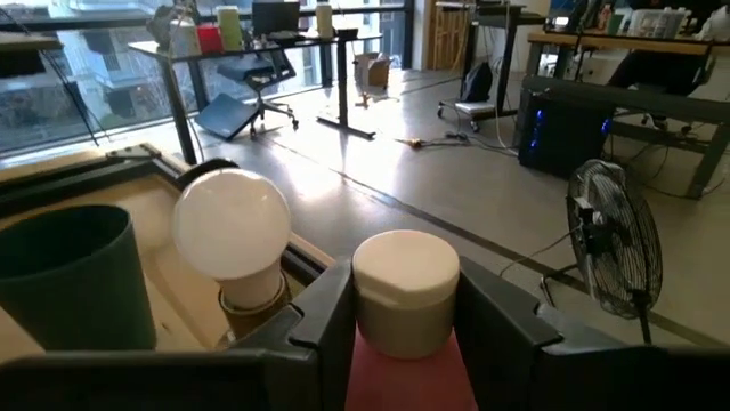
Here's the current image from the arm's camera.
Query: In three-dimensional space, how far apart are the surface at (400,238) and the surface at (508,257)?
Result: Roughly 1.7 m.
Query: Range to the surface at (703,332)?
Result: Roughly 1.3 m.
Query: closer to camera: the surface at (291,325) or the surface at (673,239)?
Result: The surface at (291,325).
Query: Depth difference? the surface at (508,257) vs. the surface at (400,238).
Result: Roughly 1.6 m.
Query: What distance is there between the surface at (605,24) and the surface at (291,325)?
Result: Roughly 3.0 m.
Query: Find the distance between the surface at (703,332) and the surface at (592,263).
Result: Roughly 0.5 m.
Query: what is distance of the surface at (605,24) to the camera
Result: Roughly 2.4 m.
